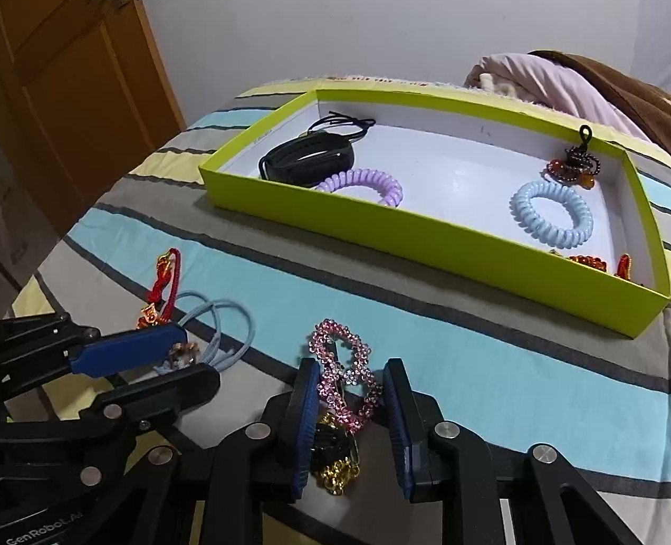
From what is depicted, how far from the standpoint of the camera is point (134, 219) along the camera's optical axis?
237 mm

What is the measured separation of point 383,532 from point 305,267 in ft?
0.420

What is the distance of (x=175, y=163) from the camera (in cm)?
29.3

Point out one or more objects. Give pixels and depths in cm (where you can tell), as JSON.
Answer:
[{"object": "lime green box", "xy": [435, 245], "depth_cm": 14.0}, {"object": "blue coil tie", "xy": [552, 213]}, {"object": "pink rhinestone clip", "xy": [346, 377], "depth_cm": 12.4}, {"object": "orange door", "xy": [56, 55]}, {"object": "purple coil tie", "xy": [362, 185]}]

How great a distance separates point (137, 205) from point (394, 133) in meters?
0.235

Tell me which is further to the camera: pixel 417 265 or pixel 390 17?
pixel 390 17

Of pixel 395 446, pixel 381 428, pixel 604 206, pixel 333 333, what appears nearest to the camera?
pixel 395 446

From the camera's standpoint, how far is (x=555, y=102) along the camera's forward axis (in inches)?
14.99

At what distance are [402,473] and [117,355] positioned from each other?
0.128 metres

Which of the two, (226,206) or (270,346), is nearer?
(270,346)

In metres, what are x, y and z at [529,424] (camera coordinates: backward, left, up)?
(-0.099, -0.075, -0.058)

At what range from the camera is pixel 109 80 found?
709 mm

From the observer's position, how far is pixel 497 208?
175mm

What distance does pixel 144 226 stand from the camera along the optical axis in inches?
8.93

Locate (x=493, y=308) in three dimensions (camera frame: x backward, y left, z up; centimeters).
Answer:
(-13.4, -7.1, -1.6)

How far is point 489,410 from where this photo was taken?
10.7 cm

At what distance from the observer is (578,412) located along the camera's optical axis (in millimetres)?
95

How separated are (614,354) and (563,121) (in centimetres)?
26.3
